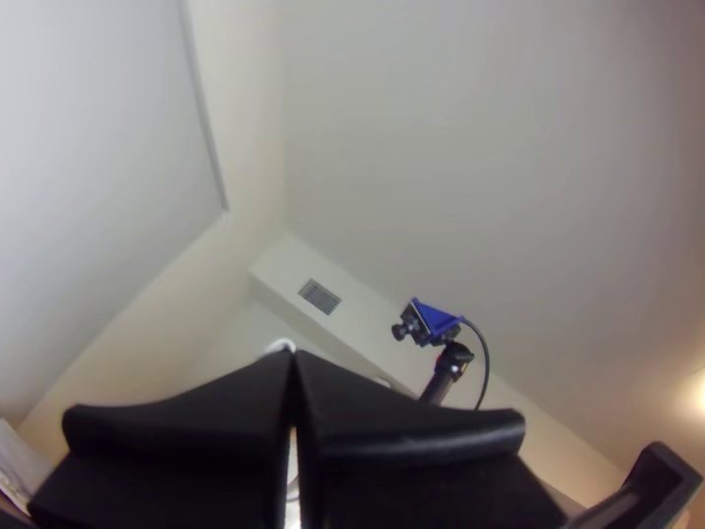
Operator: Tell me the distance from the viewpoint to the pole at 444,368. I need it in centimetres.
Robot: 32.6 cm.
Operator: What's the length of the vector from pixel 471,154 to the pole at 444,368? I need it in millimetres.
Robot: 904 mm.
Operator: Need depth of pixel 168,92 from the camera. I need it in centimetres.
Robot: 80.9 cm.
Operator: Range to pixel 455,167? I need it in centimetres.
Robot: 110.7 cm.
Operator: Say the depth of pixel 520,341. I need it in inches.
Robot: 58.3 in.
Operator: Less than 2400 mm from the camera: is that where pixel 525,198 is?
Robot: Yes.
